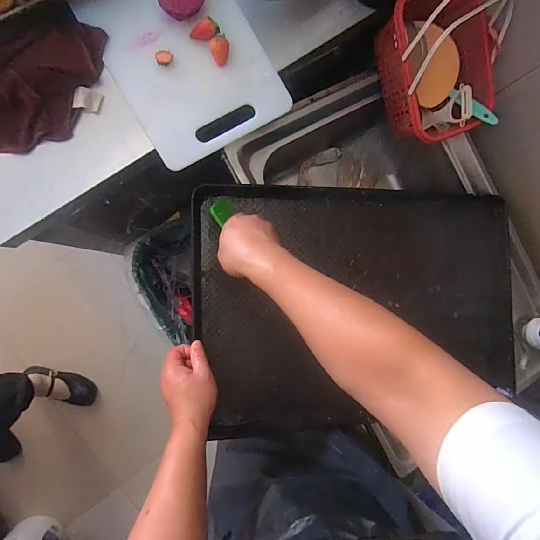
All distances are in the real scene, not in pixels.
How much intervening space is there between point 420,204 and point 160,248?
605mm

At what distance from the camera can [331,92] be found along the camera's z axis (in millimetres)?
632

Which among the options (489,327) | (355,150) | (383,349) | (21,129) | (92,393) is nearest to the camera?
(383,349)

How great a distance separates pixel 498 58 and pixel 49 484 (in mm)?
1697

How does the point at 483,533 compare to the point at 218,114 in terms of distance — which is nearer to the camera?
the point at 483,533

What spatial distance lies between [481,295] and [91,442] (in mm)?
1331

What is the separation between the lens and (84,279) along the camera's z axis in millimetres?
1328

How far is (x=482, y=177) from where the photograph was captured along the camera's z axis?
0.674m

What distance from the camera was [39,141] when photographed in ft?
1.504

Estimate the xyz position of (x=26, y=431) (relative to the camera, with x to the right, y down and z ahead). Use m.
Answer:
(-0.838, 0.555, 1.186)

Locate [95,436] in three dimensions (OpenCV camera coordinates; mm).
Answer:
(-634, 604, 1249)

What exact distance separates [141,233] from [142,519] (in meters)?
0.626

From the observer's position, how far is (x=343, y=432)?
1.861ft

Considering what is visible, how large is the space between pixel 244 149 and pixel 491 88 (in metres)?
0.429

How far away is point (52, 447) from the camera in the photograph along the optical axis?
121.3cm

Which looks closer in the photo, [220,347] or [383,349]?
[383,349]

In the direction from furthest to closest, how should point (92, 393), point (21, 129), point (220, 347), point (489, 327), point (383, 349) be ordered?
1. point (92, 393)
2. point (489, 327)
3. point (220, 347)
4. point (21, 129)
5. point (383, 349)

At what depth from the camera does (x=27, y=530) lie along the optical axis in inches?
43.10

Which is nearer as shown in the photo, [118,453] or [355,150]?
[355,150]

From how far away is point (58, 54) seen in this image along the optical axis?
0.445 m

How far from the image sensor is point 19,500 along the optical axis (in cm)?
114.7

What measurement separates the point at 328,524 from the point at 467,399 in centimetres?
21.8

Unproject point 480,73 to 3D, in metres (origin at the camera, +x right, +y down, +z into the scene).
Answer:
(0.357, -0.334, 0.584)
